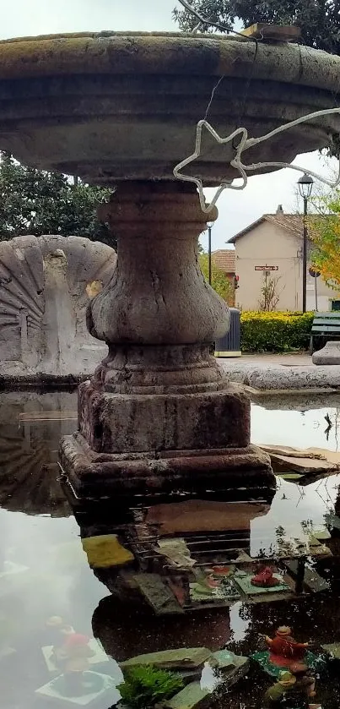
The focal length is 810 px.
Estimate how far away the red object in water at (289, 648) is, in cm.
210.5
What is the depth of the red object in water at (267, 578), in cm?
258.0
